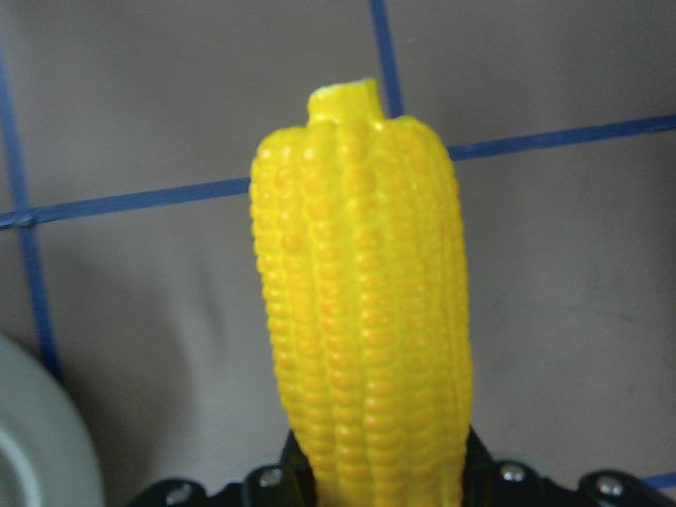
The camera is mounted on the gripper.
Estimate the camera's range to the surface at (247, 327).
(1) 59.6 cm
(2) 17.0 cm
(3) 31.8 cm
(3)
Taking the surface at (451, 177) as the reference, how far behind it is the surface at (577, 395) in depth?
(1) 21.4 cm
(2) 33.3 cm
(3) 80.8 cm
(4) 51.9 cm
(1)
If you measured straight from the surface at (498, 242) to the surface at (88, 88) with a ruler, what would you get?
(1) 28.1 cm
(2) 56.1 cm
(1)
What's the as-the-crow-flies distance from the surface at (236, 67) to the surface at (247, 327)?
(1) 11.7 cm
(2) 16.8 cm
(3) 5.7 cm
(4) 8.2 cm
(2)
